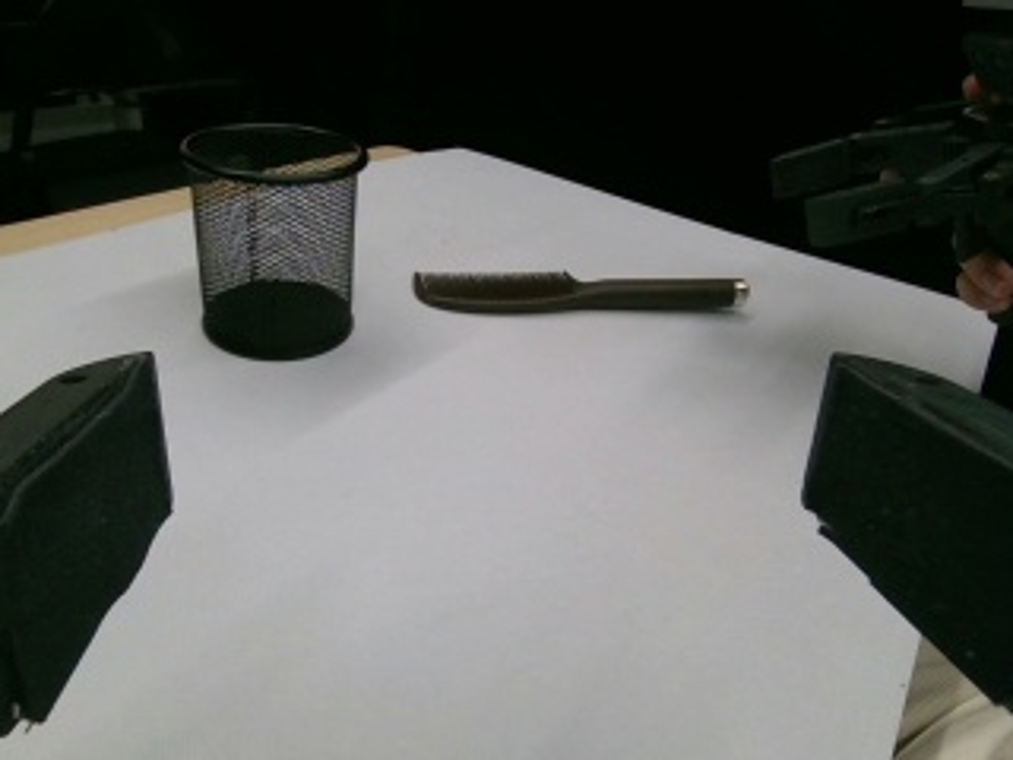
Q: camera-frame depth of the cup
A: ~12.6 inches
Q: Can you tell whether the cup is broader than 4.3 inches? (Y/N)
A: N
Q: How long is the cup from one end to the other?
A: ~5.0 inches
